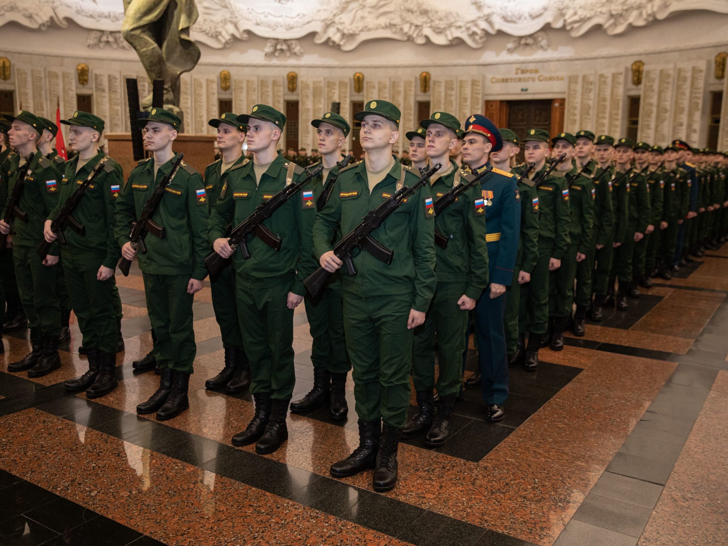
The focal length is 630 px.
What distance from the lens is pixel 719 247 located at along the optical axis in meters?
13.0

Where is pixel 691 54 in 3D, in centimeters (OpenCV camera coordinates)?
(935, -625, 1793)

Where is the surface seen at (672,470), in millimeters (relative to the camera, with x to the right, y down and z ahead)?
(1697, 1084, 3446)

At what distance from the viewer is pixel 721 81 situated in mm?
17489

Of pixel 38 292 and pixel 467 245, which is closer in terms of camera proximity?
pixel 467 245

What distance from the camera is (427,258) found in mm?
3153

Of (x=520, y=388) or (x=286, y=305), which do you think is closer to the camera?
(x=286, y=305)

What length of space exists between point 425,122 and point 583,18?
18344mm

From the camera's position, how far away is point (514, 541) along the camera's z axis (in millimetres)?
2746

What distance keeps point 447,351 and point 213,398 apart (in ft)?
5.84

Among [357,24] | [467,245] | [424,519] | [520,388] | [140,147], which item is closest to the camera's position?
[424,519]

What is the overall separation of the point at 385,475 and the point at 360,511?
275 millimetres

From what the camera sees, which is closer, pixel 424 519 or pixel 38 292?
pixel 424 519

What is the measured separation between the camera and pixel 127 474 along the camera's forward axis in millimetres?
3288

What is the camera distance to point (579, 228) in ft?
19.0

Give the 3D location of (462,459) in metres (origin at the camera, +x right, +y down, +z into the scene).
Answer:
(0.56, 1.06, 3.55)

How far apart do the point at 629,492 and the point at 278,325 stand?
6.80 feet

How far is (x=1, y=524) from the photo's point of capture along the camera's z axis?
283 centimetres

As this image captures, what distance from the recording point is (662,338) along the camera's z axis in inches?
244

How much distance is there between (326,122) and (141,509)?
2.62 meters

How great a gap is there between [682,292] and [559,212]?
4.32 metres

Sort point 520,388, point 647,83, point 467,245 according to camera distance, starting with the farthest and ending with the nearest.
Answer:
point 647,83 → point 520,388 → point 467,245

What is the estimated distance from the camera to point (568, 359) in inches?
217
